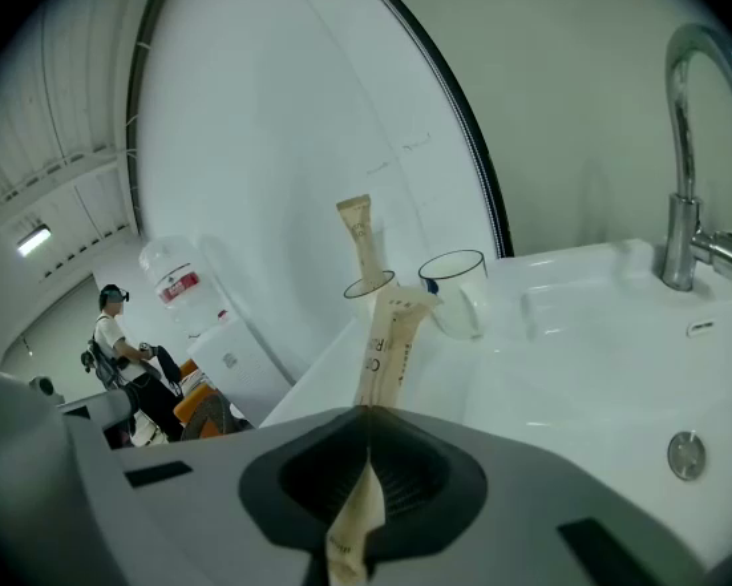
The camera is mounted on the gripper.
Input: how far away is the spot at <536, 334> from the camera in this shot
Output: 18.4 cm
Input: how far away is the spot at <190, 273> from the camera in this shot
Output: 73.2 cm
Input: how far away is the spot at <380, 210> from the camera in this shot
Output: 32.3 cm
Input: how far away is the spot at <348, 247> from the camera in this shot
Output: 39.4 cm
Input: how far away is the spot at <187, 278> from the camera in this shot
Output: 71.6 cm
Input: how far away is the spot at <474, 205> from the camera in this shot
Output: 24.5 cm
